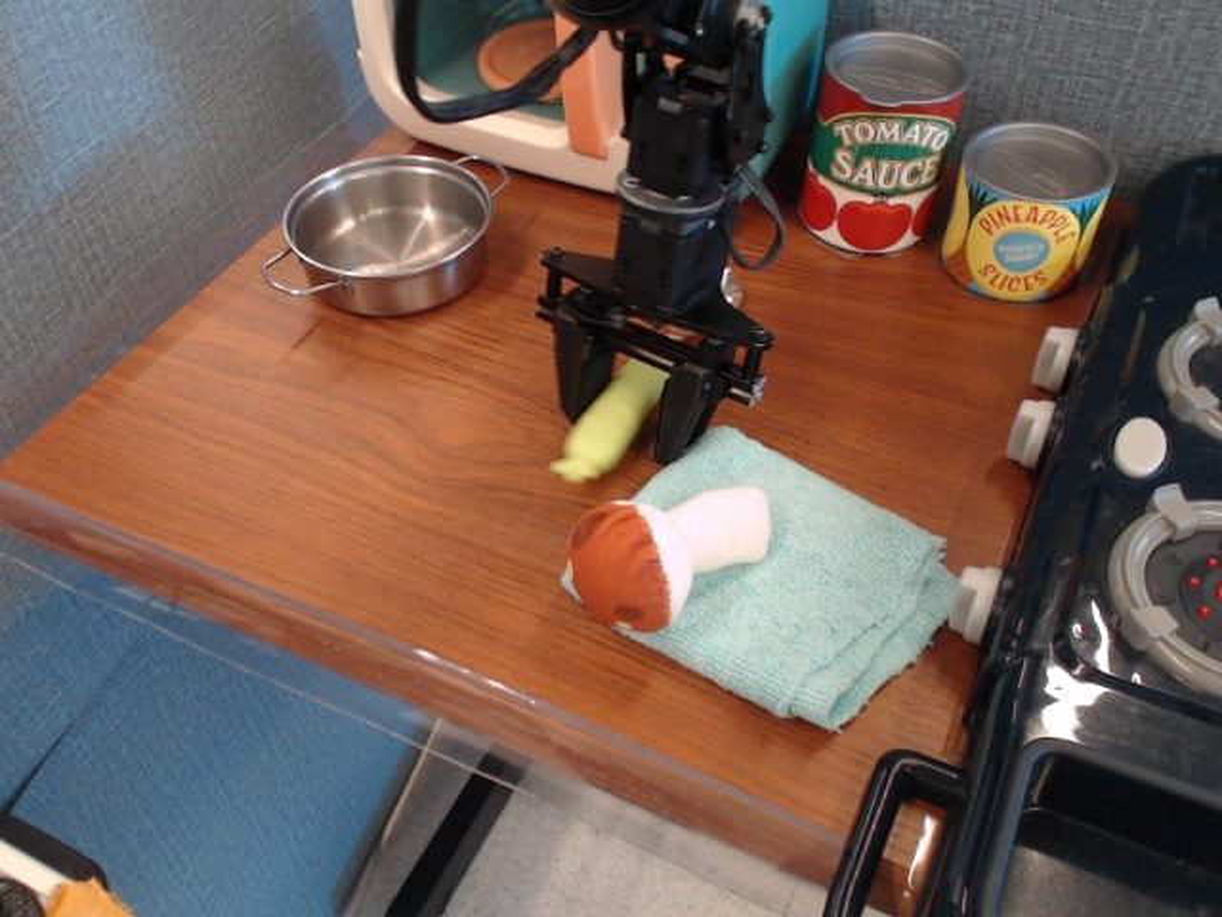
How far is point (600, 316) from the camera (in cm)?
46.9
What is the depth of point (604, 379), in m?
0.500
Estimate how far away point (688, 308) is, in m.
0.447
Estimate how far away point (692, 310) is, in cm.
44.6
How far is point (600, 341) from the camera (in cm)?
47.2
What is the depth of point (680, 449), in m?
0.466
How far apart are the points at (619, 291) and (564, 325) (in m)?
0.032
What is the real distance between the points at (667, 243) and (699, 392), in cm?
5.9
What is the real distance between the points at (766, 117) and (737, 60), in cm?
4.7
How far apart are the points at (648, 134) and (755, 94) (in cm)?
3.9
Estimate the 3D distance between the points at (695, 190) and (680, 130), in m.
0.022
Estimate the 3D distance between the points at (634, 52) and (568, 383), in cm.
13.8
